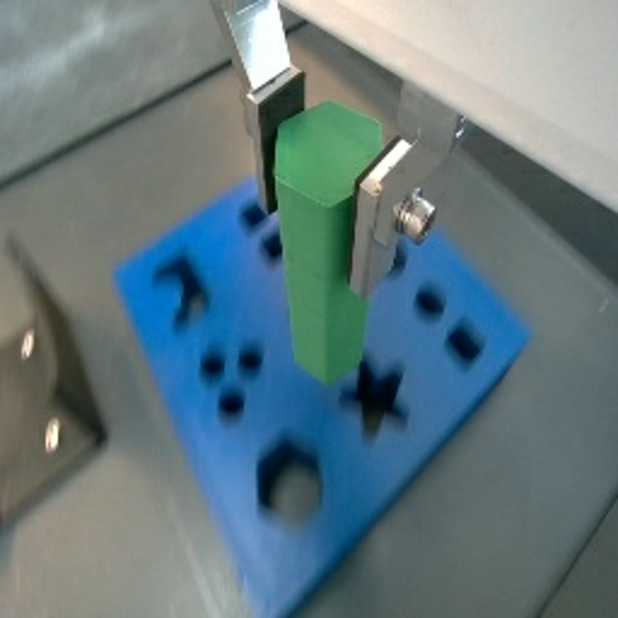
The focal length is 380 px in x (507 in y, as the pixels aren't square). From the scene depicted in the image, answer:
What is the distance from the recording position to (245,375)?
259mm

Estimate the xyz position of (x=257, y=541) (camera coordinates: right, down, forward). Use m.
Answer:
(-0.026, 0.100, 0.214)

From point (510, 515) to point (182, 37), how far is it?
0.518 metres

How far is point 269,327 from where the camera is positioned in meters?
0.274

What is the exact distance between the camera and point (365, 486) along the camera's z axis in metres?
0.226

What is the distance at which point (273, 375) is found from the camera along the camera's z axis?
0.258m

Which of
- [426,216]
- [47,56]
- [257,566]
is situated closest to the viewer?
[426,216]

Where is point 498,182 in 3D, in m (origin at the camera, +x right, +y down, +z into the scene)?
(0.205, -0.099, 0.390)

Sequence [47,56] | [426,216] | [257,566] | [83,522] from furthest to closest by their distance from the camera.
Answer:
[47,56] > [83,522] > [257,566] > [426,216]

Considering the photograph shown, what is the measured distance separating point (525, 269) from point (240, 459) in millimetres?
291

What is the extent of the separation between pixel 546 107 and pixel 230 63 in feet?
1.700

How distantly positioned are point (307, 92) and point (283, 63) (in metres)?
0.375

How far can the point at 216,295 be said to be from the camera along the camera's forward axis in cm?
28.7

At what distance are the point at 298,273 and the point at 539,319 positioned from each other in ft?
0.906

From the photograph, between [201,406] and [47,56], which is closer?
[201,406]

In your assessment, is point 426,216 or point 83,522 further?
point 83,522

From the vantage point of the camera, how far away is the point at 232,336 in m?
0.272

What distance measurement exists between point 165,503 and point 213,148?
0.296 metres

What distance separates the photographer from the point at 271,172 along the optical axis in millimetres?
139

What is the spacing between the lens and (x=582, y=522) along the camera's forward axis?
258 mm

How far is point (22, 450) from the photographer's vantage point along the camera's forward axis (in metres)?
0.286

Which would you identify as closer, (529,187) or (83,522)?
(83,522)

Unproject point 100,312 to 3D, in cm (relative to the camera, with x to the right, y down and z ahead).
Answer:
(-18.6, 0.3, 34.4)
